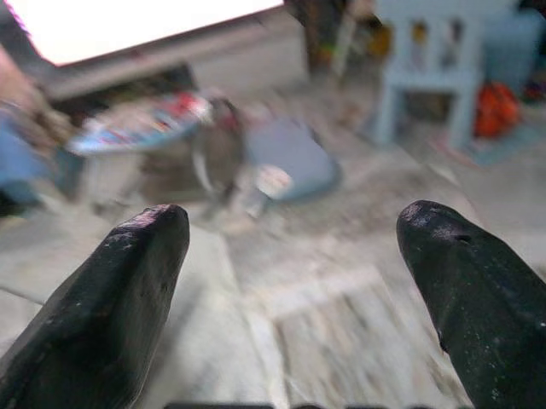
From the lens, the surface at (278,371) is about 823 millimeters away.
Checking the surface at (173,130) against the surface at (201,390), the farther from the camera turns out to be the surface at (173,130).
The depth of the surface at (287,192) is 1150 millimeters.
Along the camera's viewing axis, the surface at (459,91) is 1096 millimeters out.
